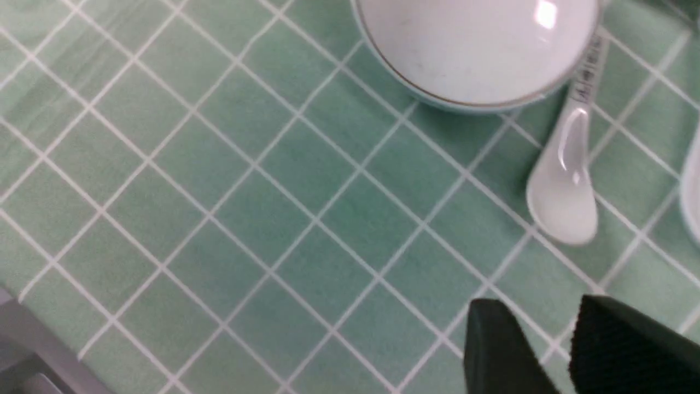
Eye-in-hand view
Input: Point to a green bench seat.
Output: This photo doesn't show any green bench seat.
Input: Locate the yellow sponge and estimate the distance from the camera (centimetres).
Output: I don't see the yellow sponge anywhere in the frame.
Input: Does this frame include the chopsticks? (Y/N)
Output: N.
